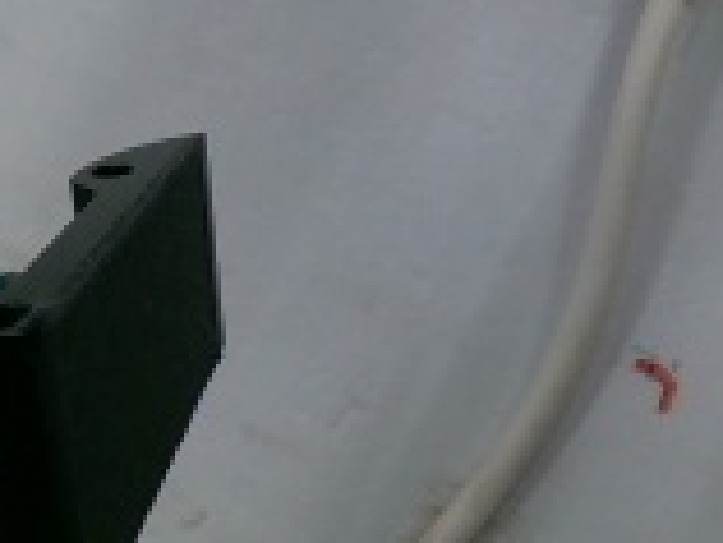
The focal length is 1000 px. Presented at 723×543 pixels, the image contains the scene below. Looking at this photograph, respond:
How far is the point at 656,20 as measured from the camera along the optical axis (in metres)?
0.169

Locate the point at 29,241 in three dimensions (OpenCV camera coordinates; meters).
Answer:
(-0.066, -0.006, 0.209)

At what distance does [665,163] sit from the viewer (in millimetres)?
185

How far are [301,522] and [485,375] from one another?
0.047 m

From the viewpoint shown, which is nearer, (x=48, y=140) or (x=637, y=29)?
(x=637, y=29)

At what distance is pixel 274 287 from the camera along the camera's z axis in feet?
0.658

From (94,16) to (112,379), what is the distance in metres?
0.134

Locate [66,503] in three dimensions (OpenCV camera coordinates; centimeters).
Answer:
(-2.2, 1.7, 7.9)

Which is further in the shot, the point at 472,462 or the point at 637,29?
the point at 472,462

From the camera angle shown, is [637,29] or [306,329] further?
[306,329]

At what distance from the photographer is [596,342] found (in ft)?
0.613

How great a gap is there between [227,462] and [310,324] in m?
0.032

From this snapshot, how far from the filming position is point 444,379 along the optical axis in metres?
0.196

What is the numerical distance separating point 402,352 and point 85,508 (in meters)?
0.120

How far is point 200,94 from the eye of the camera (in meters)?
0.200

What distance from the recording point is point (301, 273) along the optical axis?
199 millimetres

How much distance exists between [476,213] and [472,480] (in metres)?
0.051

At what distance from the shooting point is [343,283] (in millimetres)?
198

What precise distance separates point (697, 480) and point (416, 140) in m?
0.085

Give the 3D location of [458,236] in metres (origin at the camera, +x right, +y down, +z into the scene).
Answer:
(0.019, -0.007, 0.193)

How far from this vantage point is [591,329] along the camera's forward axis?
184 mm
